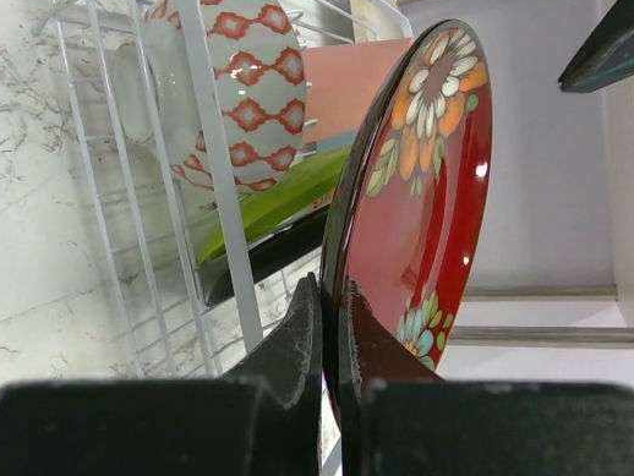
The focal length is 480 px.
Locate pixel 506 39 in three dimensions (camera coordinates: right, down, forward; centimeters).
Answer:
(27.1, -28.5, 66.3)

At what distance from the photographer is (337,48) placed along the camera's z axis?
0.400 meters

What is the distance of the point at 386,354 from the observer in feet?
0.288

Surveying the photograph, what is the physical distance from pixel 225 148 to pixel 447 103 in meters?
0.092

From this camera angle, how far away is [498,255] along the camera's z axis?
73.3 cm

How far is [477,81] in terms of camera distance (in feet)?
0.650

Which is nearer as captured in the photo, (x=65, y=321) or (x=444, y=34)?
(x=444, y=34)

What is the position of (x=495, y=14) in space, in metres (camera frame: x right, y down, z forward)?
(0.255, -0.321, 0.661)

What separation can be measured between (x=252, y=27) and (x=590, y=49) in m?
0.141

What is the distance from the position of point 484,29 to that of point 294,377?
721mm

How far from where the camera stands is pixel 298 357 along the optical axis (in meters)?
0.087

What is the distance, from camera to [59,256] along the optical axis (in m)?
0.257

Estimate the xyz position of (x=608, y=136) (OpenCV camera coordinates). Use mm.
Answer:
(393, -137, 618)

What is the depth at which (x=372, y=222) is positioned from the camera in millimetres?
163

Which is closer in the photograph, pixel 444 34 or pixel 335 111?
pixel 444 34

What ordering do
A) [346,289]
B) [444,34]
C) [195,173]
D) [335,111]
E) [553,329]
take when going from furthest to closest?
[553,329] → [335,111] → [195,173] → [444,34] → [346,289]

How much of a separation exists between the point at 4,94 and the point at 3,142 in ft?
0.077

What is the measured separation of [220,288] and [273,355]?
243 mm

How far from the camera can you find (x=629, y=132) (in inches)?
19.36

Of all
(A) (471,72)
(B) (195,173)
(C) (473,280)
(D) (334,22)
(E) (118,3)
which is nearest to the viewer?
(A) (471,72)

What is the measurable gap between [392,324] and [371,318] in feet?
0.316

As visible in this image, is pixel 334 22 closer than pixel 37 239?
No

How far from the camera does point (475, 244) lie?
244 millimetres
